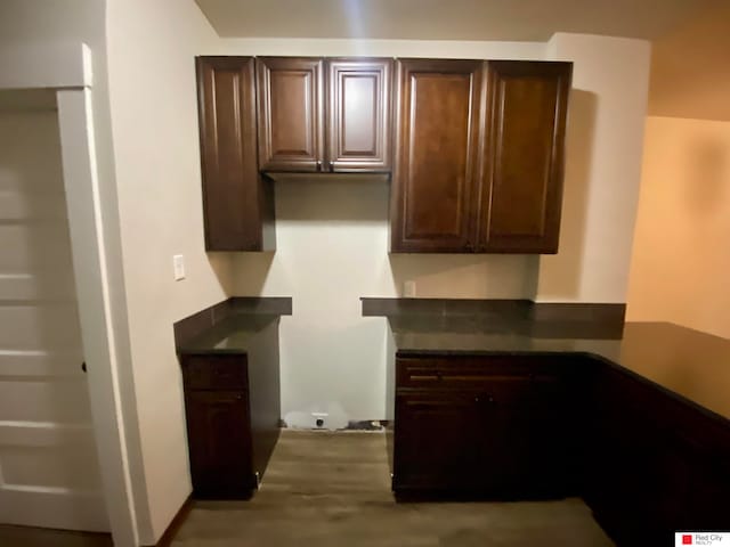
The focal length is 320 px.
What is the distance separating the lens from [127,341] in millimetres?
1276

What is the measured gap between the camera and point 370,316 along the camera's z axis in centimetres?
231

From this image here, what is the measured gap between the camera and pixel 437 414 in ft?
5.48

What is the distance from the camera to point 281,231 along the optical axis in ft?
7.33

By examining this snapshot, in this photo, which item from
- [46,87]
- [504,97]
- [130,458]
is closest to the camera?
[46,87]

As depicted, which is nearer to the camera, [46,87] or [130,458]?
[46,87]

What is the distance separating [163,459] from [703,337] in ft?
9.63

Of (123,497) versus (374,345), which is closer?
(123,497)

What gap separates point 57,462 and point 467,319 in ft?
7.66

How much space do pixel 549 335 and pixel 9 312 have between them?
8.91 ft

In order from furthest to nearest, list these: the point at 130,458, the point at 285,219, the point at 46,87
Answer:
the point at 285,219 > the point at 130,458 > the point at 46,87

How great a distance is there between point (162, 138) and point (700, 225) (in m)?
4.49

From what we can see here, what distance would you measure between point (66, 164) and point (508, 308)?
245 cm

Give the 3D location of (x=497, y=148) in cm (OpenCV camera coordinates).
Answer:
(75, -70, 178)

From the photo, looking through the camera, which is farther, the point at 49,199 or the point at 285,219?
the point at 285,219

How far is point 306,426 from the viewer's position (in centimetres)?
240

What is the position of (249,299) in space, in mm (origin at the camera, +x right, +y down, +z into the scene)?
(-834, 185, 2283)

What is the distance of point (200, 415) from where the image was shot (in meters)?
1.66

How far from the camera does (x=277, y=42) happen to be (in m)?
2.01

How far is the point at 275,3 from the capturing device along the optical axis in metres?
1.68

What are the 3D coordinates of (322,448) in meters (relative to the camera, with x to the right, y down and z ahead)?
(-0.30, 1.22, 2.21)

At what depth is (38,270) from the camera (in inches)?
55.6

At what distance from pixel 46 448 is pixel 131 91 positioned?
1.69 meters
